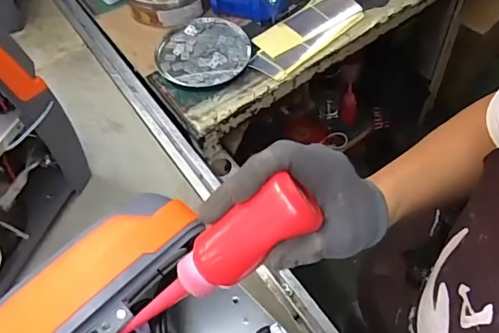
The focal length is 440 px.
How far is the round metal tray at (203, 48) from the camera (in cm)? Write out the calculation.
Endpoints: (155, 53), (252, 53)
Physical span ≈ 19.7 cm
Span in the image = 252 − 155 = 97 px
Depth = focal length × physical span ÷ span in the image = 440 × 19.7 ÷ 97 = 89.4 cm
